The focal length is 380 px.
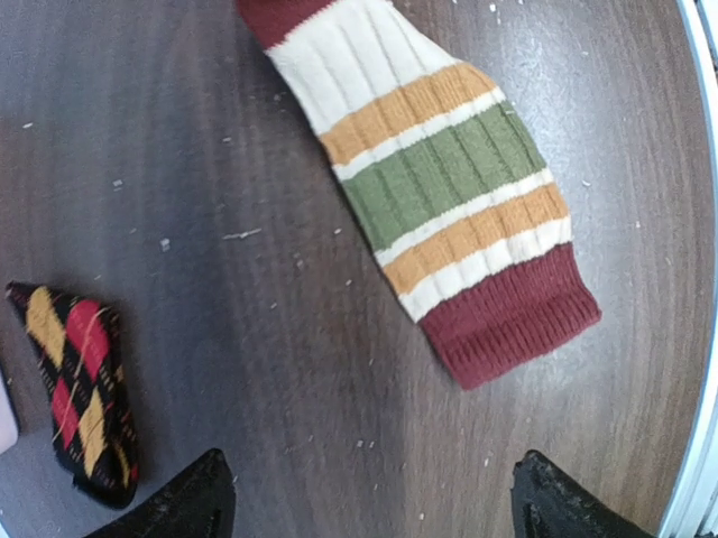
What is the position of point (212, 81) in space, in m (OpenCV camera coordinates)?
(-0.076, -0.098, 0.157)

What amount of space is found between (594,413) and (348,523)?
146mm

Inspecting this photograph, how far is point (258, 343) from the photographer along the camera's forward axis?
0.565 feet

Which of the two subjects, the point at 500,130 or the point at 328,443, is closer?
the point at 500,130

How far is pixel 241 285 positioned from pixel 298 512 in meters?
0.132

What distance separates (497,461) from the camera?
0.169 metres

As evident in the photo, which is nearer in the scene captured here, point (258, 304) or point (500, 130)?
point (500, 130)

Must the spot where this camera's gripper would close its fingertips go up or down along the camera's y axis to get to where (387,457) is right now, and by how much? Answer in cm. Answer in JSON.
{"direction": "down", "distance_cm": 3.5}

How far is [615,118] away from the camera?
0.140 meters

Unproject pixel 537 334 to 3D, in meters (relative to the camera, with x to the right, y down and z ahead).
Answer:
(0.071, 0.023, 0.147)

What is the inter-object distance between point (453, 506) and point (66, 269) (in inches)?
10.38

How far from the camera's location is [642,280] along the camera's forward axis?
0.490ft

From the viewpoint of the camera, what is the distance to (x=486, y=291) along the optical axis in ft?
0.496

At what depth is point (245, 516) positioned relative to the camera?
7.49 inches

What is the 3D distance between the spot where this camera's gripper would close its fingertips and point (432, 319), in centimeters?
7.8

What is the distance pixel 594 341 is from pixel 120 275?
245 mm

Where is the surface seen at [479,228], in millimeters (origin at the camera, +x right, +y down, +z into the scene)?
(46, -22, 150)

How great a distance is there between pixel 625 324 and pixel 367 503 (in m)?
0.161

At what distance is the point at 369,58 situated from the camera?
0.137m

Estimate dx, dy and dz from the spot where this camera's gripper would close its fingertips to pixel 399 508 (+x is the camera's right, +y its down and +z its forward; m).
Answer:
(0.016, 0.070, 0.085)

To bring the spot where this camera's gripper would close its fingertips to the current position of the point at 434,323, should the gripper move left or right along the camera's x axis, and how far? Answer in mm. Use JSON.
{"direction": "right", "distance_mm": 27}

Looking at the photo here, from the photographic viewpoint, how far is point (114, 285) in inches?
6.99

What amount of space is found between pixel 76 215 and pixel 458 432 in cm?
24.2

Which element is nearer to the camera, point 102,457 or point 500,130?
point 500,130

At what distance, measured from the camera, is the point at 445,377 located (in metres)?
0.165
